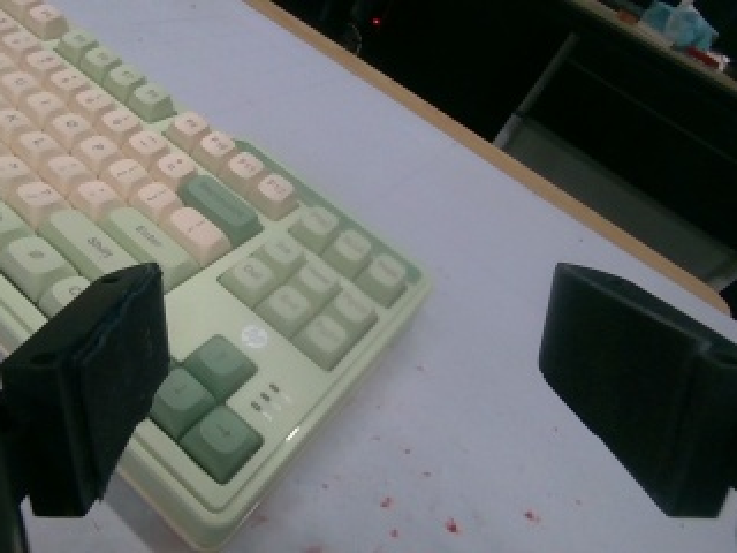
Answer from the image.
The keyboard at 28,162, as compared with the Ctrl key at 222,443, is found further to the left in the image.
Considering only the image's vertical axis, the way the Ctrl key at 222,443 lies from the keyboard at 28,162 is down.
